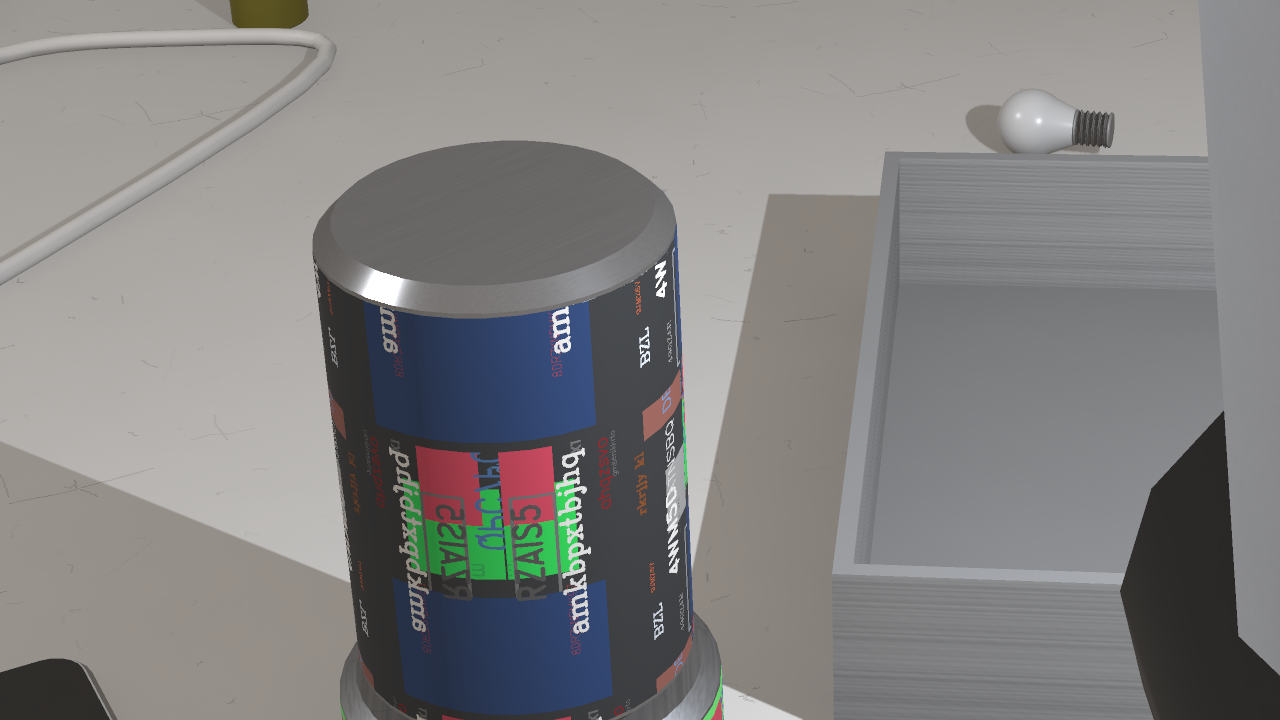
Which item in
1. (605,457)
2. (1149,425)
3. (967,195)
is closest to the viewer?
(605,457)

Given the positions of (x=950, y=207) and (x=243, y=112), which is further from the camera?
(x=243, y=112)

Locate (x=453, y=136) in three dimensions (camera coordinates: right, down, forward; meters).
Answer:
(-0.063, -0.076, 0.940)

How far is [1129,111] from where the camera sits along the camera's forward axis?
3.061 feet

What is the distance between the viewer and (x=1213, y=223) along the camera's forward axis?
12.25 inches

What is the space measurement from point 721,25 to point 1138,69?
0.154m

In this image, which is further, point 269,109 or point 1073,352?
point 269,109

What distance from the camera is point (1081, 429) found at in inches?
29.48

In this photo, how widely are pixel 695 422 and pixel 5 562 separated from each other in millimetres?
190

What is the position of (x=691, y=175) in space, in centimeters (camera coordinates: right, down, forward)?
(1.7, -6.0, 90.5)

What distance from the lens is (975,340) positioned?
79.4cm

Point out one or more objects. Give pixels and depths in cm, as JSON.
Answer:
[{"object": "can", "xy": [510, 431], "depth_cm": 54.3}]

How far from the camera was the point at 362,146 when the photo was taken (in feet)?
3.071

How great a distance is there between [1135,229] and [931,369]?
7.9cm

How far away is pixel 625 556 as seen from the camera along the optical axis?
568mm

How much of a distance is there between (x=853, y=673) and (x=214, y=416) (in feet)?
0.763

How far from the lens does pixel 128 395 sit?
79.5 centimetres

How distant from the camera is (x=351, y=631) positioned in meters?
0.686
